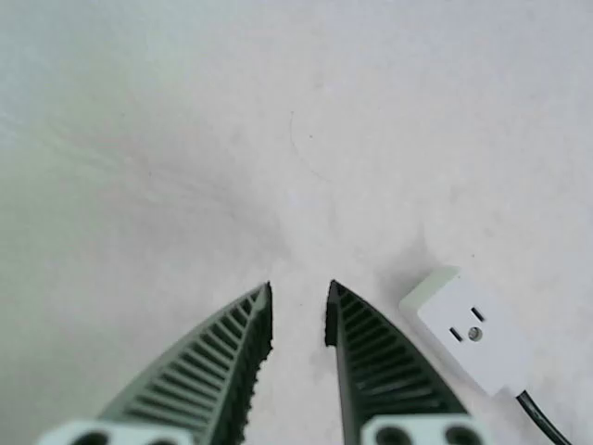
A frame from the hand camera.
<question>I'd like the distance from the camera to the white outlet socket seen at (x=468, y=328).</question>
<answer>0.155 m</answer>
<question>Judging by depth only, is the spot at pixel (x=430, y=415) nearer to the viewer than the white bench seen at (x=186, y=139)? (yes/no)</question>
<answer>Yes</answer>
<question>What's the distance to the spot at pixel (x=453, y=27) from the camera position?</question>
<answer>0.174 m</answer>
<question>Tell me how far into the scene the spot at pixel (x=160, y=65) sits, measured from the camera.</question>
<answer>0.173 m</answer>
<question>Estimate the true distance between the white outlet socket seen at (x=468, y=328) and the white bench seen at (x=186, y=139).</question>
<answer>0.130 m</answer>
